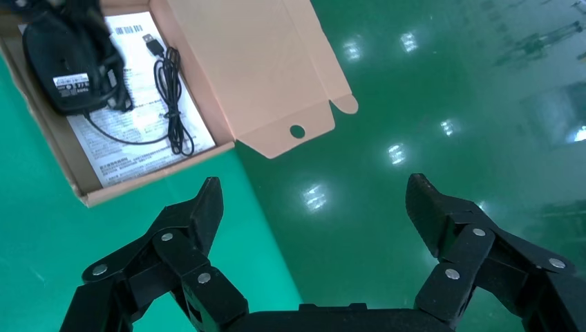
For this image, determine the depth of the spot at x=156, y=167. Roughly 381 mm
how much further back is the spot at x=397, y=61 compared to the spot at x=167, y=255 Roughly 603 mm
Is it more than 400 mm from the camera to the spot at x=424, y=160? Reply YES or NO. YES
